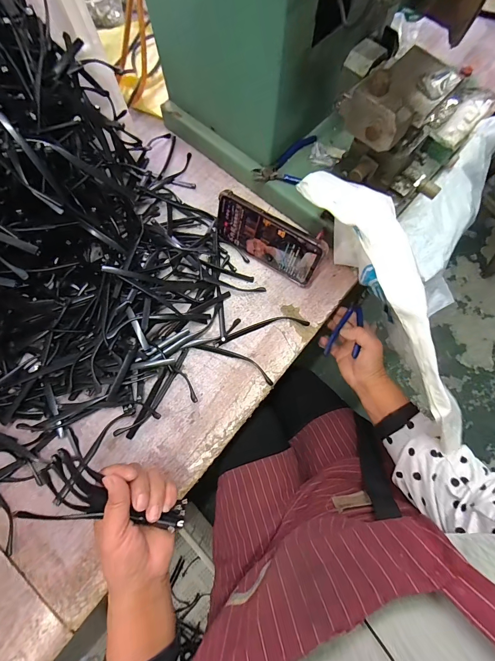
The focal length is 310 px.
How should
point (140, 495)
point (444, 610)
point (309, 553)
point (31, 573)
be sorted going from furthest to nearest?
1. point (31, 573)
2. point (140, 495)
3. point (309, 553)
4. point (444, 610)

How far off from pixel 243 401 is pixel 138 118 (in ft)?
1.75

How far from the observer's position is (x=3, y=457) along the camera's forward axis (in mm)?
394

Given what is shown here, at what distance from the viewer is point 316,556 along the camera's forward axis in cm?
25.6

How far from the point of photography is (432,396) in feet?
1.08

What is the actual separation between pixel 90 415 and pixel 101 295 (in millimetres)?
156

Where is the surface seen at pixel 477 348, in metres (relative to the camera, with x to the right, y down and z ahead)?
(0.899, 0.071, 1.227)

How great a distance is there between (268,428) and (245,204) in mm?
343

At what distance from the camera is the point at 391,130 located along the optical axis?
34.0cm

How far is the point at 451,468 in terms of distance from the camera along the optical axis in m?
0.35

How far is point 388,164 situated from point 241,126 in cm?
21.6

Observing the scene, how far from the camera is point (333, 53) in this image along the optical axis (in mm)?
430

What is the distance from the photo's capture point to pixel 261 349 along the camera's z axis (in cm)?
44.0

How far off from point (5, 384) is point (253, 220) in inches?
15.37

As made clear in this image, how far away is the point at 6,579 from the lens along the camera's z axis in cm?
35.6

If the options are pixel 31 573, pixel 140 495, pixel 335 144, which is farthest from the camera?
pixel 335 144

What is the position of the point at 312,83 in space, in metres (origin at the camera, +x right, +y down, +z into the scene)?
(0.091, -0.347, 0.440)

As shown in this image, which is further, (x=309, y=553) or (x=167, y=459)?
(x=167, y=459)

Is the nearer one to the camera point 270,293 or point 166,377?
point 166,377

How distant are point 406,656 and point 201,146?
64.0cm

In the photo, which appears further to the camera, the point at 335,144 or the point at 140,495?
the point at 335,144

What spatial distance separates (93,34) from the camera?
1.274 ft

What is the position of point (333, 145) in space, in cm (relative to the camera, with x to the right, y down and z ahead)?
(14.0, -30.0, 51.0)
